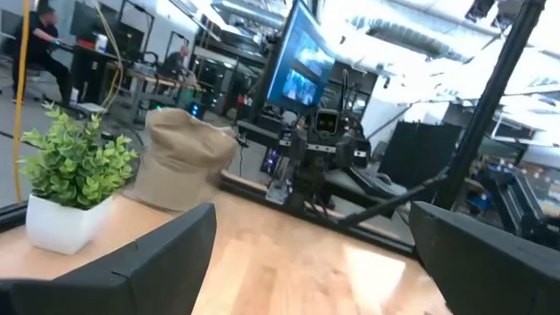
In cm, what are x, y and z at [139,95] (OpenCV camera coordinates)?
(-238.1, -104.7, 492.2)

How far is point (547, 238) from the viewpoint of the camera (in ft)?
2.420

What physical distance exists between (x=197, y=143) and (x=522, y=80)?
5.128 metres

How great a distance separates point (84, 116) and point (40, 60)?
90.7cm

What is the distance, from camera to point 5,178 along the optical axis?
6.909 ft

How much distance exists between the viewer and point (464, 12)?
3835 millimetres

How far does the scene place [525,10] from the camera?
66.3 centimetres

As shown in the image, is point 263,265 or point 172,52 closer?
point 263,265

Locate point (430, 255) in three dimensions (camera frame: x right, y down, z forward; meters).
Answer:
(0.049, 0.032, 0.092)

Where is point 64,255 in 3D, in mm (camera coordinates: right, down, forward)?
(-267, 122, 356)

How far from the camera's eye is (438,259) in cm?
8.8

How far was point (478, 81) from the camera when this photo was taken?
181.78 inches

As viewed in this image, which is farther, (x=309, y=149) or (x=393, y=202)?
(x=393, y=202)

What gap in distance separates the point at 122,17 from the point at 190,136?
5.103 metres

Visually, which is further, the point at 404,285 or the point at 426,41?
the point at 426,41

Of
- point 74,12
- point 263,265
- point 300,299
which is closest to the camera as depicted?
point 300,299

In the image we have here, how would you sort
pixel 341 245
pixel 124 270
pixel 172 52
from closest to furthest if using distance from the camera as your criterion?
1. pixel 124 270
2. pixel 341 245
3. pixel 172 52

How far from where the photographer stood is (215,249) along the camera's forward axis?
0.489m

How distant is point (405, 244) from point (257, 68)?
4.977 metres

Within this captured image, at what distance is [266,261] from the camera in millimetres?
506

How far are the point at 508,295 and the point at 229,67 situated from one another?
5.614 m

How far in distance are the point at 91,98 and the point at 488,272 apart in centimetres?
537.6

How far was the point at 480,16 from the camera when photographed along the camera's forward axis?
134.01 inches
